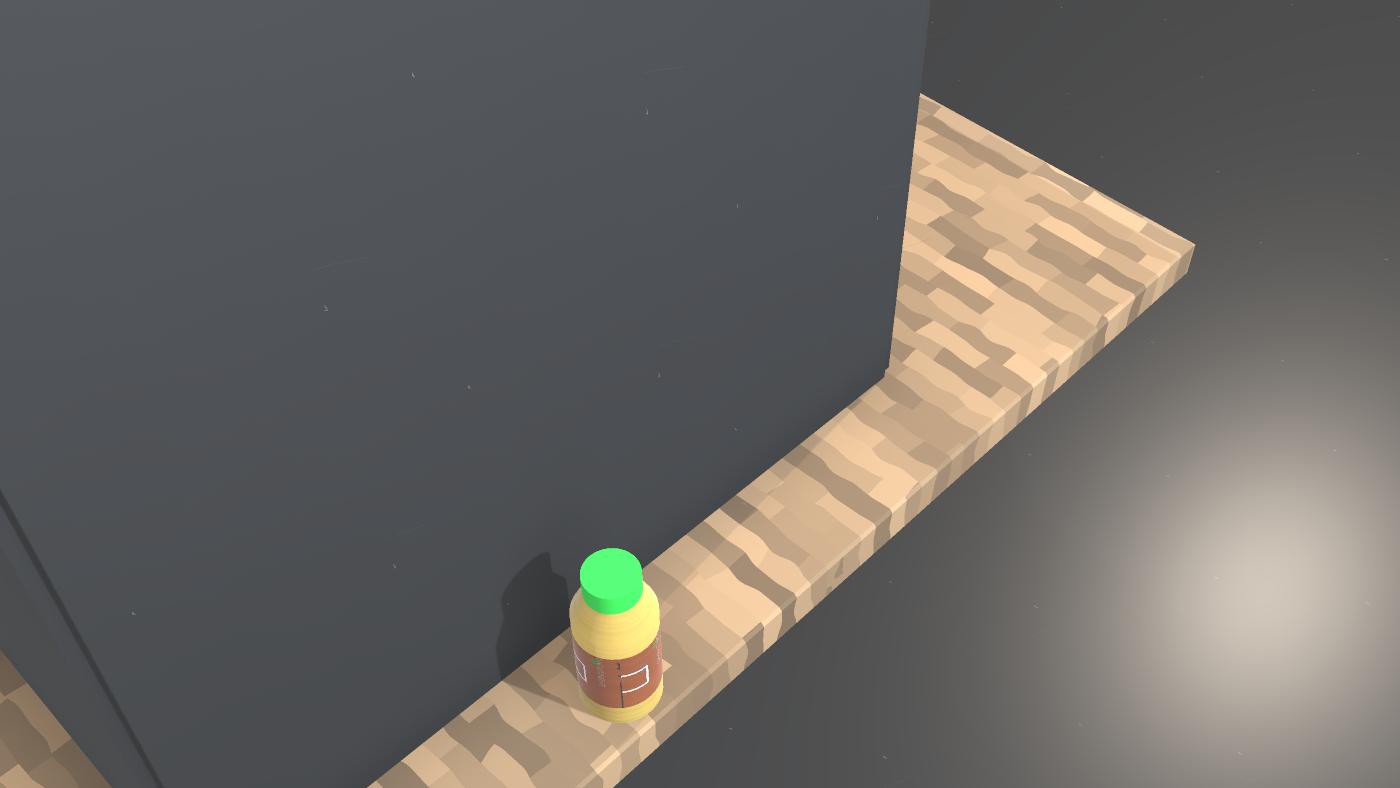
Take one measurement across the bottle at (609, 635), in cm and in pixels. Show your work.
Actual size ≈ 4.3 cm
Endpoints: (572, 639), (660, 631)
Size in the image = √((660 − 572)² + (639 − 631)²) = 88 px
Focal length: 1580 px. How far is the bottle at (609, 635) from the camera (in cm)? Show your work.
Depth = focal length × actual size / size in the image = 1580 × 4.3 / 88 = 77.2 cm
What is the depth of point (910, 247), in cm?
106.2
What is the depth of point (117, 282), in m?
0.51
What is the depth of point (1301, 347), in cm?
203.2
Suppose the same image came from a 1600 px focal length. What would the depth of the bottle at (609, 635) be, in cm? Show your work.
Depth = focal length × actual size / size in the image = 1600 × 4.3 / 88 = 78.2 cm
